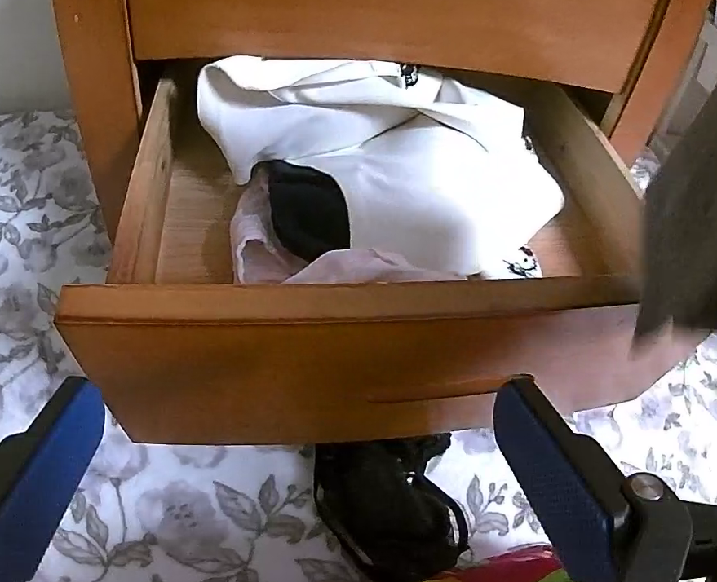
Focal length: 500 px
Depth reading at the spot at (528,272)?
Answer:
The spot at (528,272) appears at a camera distance of 34.2 centimeters.
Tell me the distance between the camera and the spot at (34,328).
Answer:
Measured from the camera, the spot at (34,328) is 43.4 centimeters away.
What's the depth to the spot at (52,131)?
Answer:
The spot at (52,131) sits 60.9 centimeters from the camera.
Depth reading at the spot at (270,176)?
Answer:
Relative to the camera, the spot at (270,176) sits at a depth of 30.9 centimeters.
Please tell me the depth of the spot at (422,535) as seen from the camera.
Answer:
The spot at (422,535) lies at roughly 34.9 centimeters from the camera.
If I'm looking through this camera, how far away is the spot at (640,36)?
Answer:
The spot at (640,36) lies at roughly 30.7 centimeters from the camera.
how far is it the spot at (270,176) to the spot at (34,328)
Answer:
The estimated distance from the spot at (34,328) to the spot at (270,176) is 32.1 centimeters.
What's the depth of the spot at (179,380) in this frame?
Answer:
Relative to the camera, the spot at (179,380) sits at a depth of 21.7 centimeters.
